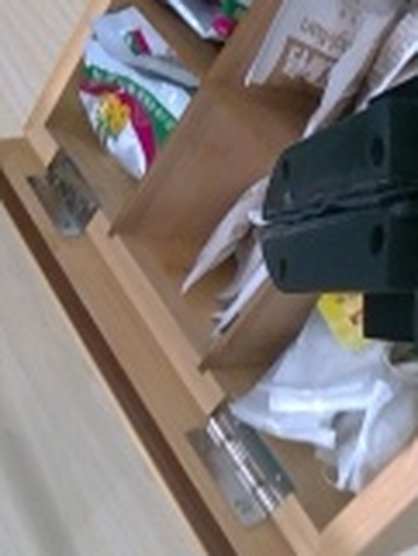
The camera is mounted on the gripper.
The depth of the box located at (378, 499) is 20.4 cm.
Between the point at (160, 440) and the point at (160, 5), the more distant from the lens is the point at (160, 5).
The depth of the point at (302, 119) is 25.9 cm.
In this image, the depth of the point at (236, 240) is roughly 28.7 cm.
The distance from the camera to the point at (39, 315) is 28.1 cm.
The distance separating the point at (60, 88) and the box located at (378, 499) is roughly 21.0 cm.
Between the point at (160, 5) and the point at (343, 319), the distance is 14.4 cm.
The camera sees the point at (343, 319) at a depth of 22.9 cm.
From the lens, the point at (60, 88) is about 31.8 cm away.
